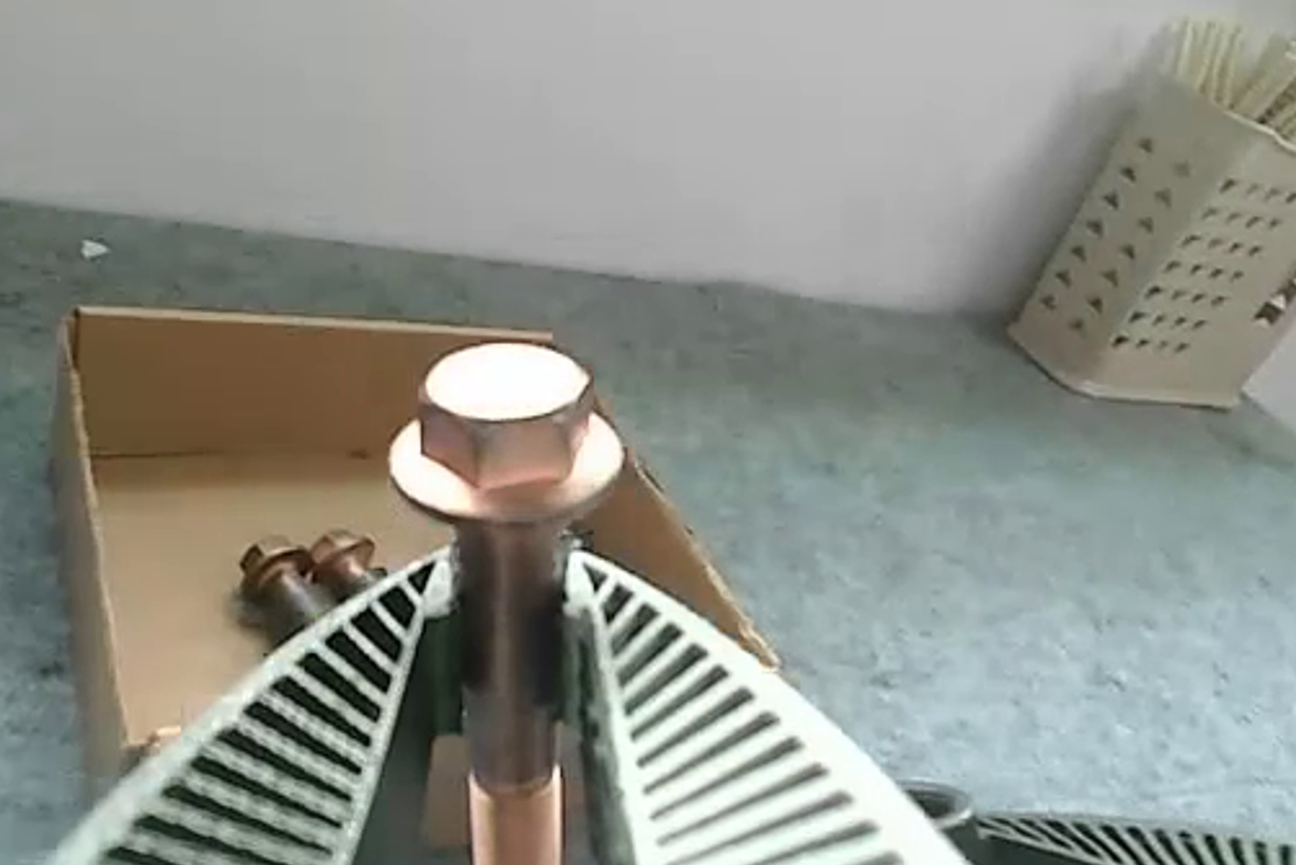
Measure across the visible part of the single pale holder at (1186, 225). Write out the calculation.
Physical span ≈ 15.3 cm
Edges: (1120, 395), (1269, 133)
Span in the image = √((1269 - 1120)² + (395 - 133)²) = 301 px
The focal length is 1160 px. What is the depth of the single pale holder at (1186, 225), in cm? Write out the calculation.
Distance from the camera = focal length · physical span / span in the image = 1160 · 15.3 / 301 = 59.0 cm
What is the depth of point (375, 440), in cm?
38.2
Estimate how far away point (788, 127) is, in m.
0.545
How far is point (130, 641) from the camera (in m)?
0.292
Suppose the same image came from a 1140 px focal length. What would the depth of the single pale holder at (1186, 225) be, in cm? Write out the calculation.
Distance from the camera = focal length · physical span / span in the image = 1140 · 15.3 / 301 = 57.9 cm
